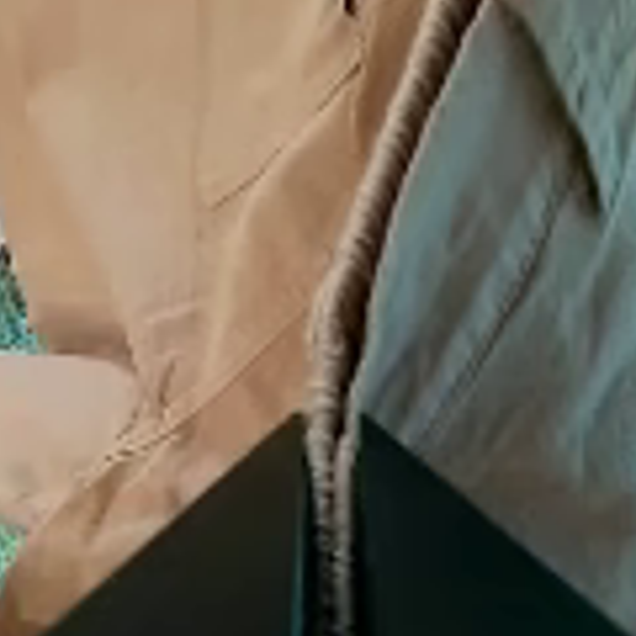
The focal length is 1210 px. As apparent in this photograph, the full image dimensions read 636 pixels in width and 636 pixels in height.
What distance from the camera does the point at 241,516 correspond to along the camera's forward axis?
12.8 centimetres

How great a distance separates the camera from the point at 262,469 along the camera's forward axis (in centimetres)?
14.2

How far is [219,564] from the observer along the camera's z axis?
0.382 ft

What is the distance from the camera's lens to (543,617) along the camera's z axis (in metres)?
0.109

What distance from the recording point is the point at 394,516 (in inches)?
5.14
